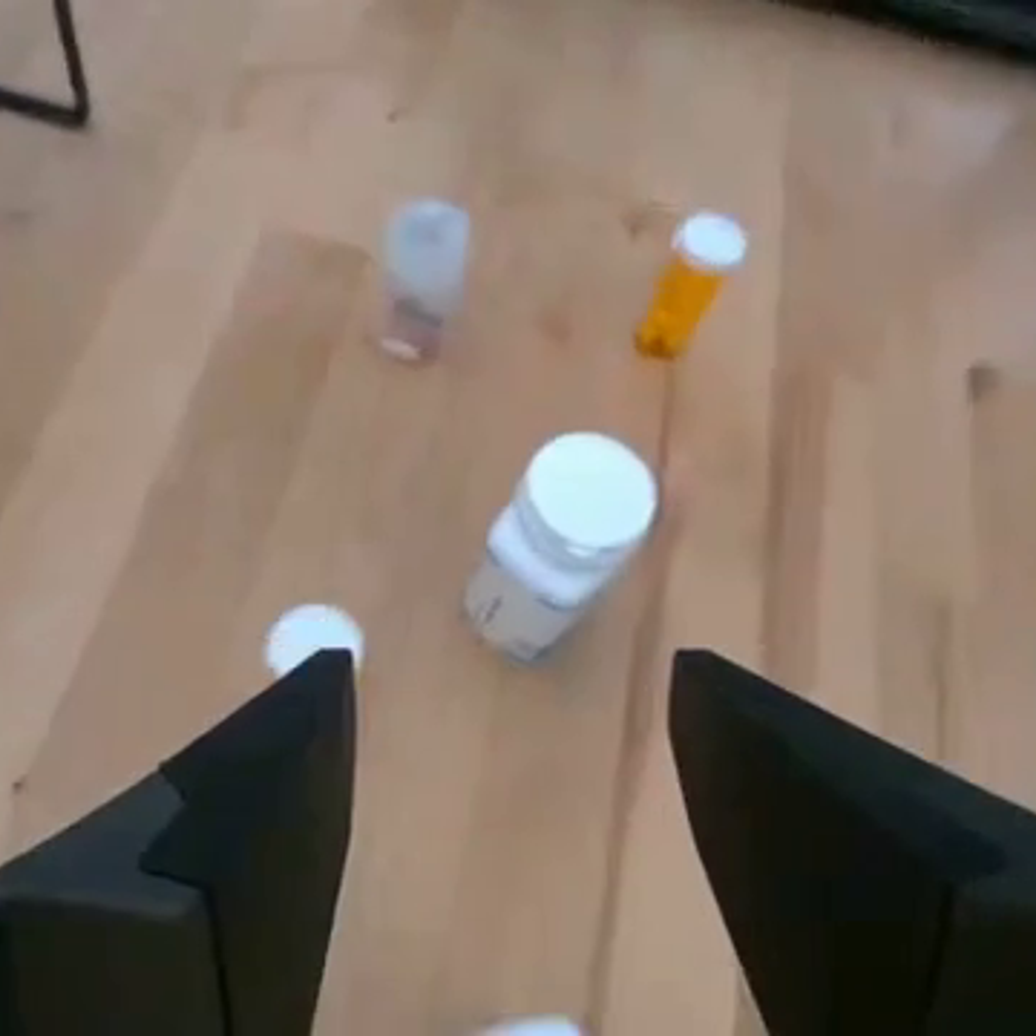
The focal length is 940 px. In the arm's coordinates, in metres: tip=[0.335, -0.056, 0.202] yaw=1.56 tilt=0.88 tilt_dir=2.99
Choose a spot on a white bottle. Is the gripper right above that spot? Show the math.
White bottle: pixel (559, 542)
Where the gripper would land: (343, 918)
Gap right in the image ≈ 0.050 m
Gap up in the image ≈ 0.093 m
Image right, in the arm's axes = (cos(yaw), sin(yaw)) = (cos(1.56), sin(1.56)) = (0.011, 1.000)
Image up, in the arm's axes = (-sin(yaw), cos(yaw)) = (-1.000, 0.011)
Move = gap right × image right + gap up × image up = 0.050 × (0.011, 1.000) + 0.093 × (-1.000, 0.011) = (-0.092, 0.051) m
Target = tip + move = (0.335, -0.056) + (-0.092, 0.051) = (0.243, -0.005) m
Distance to move = √((-0.092)² + 0.051²) = 0.105 m
Lined up (within 0.02 m)? 0.105 ≥ 0.02, so no
